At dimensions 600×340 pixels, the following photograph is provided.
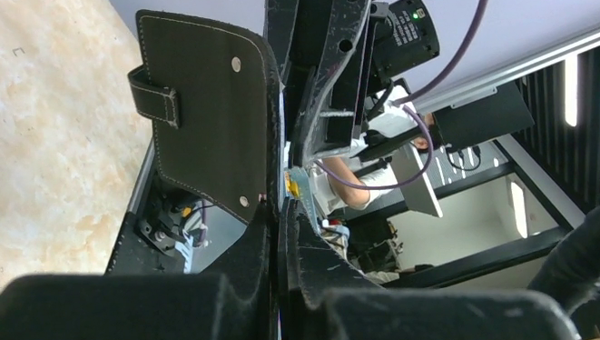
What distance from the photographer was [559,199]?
4225 millimetres

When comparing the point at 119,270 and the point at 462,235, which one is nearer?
the point at 119,270

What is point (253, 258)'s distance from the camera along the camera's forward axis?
0.304ft

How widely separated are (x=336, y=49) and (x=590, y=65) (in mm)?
3792

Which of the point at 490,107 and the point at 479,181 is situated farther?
the point at 479,181

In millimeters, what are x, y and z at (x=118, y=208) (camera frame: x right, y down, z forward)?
(-212, 45, 449)

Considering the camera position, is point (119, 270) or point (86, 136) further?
point (86, 136)

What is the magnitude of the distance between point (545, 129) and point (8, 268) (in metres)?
4.868

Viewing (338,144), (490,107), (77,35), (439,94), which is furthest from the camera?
(490,107)

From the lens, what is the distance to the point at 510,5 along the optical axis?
0.751m

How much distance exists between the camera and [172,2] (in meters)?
0.665

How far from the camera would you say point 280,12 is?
0.760 feet

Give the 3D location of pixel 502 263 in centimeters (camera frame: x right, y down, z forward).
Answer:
(213.7, 98.2, 426.1)

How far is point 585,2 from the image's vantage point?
30.01 inches

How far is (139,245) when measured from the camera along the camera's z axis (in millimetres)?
460

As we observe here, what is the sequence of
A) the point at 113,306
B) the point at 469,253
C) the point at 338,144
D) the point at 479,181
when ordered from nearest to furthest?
the point at 113,306, the point at 338,144, the point at 469,253, the point at 479,181

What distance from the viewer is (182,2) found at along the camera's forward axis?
66.7cm

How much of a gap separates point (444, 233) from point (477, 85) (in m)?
4.697

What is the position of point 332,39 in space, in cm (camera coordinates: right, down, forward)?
(1.8, -7.5, 22.3)

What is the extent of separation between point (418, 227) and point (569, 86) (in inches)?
100.73

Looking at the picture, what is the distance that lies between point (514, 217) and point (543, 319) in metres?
5.592

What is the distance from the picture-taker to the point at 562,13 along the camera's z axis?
77.3cm

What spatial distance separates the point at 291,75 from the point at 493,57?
74.3cm
